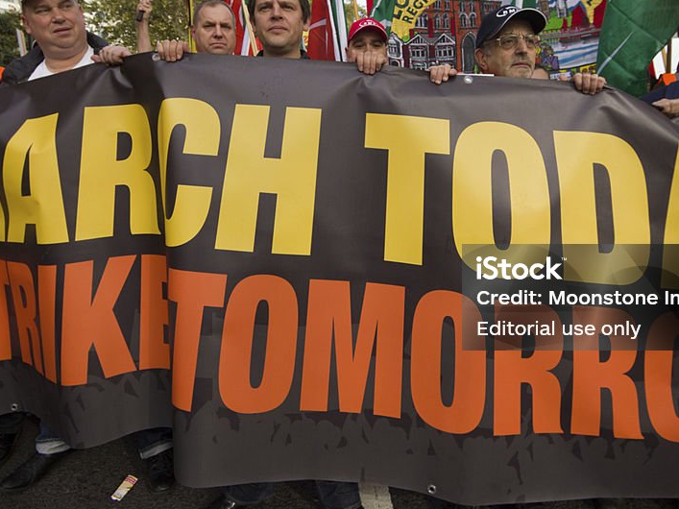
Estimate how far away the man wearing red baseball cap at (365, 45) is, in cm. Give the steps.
Endpoints: (367, 17), (367, 74)
Actual size ≈ 28.7 cm
Apparent size = 74 - 17 = 57 px
Focal length ≈ 550 px
Distance = focal length · actual size / apparent size = 550 · 28.7 / 57 = 276.9 cm
